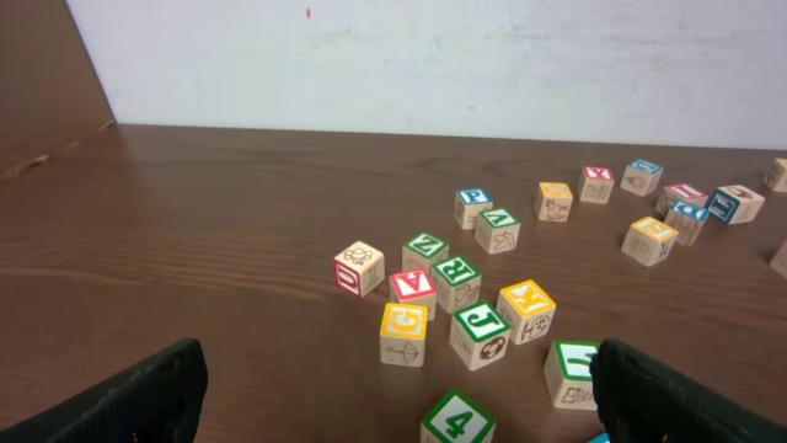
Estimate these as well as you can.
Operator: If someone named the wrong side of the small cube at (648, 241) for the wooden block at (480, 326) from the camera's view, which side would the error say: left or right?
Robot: right
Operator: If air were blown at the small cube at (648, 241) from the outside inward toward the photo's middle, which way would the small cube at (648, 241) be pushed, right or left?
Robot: left
